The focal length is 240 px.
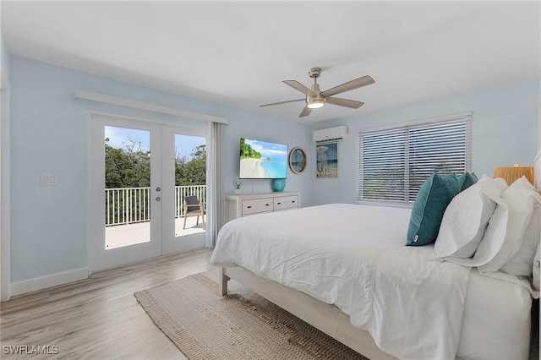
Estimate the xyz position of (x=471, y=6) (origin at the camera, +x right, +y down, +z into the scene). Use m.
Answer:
(1.44, -1.25, 1.72)

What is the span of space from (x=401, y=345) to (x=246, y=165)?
3572 mm

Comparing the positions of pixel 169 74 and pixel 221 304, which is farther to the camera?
pixel 169 74

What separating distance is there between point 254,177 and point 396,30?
3086mm

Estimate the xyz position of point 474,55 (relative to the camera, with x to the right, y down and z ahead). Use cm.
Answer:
(206, -126, 242)

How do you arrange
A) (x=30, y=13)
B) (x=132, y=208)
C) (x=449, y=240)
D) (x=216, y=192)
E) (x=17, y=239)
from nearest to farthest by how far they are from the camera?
(x=449, y=240), (x=30, y=13), (x=17, y=239), (x=132, y=208), (x=216, y=192)

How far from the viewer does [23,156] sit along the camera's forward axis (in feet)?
8.18

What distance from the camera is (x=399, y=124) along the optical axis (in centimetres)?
422

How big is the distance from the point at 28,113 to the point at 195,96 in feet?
6.36

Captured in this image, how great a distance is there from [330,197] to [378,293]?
4175 millimetres

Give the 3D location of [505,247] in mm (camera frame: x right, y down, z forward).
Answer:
(980, 281, 1001)

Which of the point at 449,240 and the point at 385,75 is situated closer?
the point at 449,240

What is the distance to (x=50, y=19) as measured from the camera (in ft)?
6.21

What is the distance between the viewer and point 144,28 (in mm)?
2002

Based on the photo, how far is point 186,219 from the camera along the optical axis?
3.88 meters

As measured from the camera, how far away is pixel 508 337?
910 mm

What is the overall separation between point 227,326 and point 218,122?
3017mm

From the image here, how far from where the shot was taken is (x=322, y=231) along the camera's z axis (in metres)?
1.79

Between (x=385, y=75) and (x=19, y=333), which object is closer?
(x=19, y=333)

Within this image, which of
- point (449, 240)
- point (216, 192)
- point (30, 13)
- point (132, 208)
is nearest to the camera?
point (449, 240)

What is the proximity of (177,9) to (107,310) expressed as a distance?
2.57 meters

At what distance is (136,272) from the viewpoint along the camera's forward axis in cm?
299

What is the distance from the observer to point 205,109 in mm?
3949
